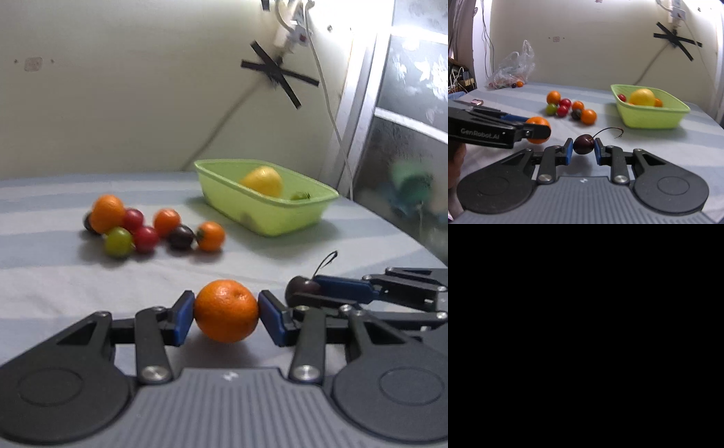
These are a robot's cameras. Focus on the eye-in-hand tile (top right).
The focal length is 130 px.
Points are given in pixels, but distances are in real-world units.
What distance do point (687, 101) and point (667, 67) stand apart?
0.178 m

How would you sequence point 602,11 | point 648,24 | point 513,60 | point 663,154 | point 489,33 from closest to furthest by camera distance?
point 663,154 → point 648,24 → point 602,11 → point 513,60 → point 489,33

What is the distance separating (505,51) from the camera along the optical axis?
620mm

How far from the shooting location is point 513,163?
0.073 metres

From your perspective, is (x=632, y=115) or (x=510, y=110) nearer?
(x=632, y=115)

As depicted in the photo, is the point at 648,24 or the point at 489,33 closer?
the point at 648,24

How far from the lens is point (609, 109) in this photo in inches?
12.74

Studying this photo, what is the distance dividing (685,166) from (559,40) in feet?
1.969

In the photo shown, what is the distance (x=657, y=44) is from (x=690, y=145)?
15.29 inches

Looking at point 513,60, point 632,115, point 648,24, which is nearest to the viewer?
point 632,115

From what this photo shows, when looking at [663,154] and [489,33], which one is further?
[489,33]

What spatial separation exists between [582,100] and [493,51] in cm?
76.3

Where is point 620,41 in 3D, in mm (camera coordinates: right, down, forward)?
(143, -267, 430)

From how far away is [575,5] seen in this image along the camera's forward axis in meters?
0.413

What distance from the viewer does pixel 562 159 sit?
9.4 centimetres

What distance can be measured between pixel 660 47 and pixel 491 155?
589 mm

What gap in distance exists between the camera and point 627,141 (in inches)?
7.97

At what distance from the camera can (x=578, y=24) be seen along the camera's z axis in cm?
45.0

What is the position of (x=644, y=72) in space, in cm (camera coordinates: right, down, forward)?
(23.8, -15.2, 44.7)

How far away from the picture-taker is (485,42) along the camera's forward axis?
1.971 ft

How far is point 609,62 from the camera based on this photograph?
1.574 ft

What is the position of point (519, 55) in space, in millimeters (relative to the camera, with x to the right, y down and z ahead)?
(-321, -282, 550)

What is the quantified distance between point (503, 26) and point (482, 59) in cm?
26.8
